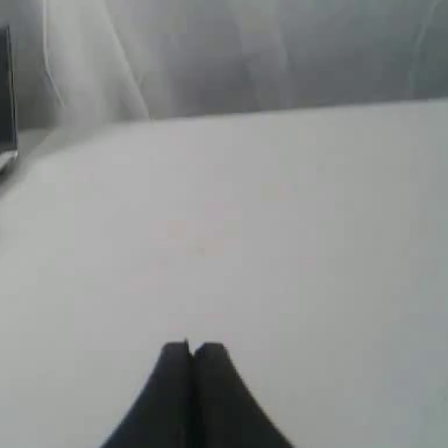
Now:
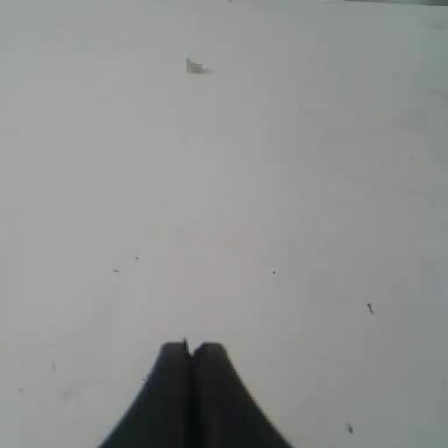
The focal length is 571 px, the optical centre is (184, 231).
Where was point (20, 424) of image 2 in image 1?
out of view
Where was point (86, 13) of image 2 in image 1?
[356, 132]
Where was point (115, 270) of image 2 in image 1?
[424, 418]
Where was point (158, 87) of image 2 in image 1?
[439, 211]
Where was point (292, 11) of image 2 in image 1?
out of view
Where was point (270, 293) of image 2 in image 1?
out of view
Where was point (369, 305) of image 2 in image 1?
out of view
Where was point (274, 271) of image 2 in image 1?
out of view
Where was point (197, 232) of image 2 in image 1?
out of view
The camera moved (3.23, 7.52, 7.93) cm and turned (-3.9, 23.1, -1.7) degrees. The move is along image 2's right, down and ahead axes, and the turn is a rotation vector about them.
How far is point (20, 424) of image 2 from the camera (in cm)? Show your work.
In image 1: out of view, so can't triangulate
Depth by eye ≈ 26.5 cm
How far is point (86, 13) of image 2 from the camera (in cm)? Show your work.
In image 1: (356, 132)
Lens distortion: small
Corrected for the turn = (356, 132) rotated by (3.9, -23.1, 1.7) degrees = (125, 97)
Disparity in y = 97 − 13 = 84 px
Pixels from centre = 97 − 231 = -134 px
Depth = (focal length × move down − pixels from centre × move ahead) / disparity = (571 × 7.52 − (-134) × 7.93) / 84 = (4293.92 − (-1062.62)) / 84 = 5356.54 / 84 = 63.8 cm
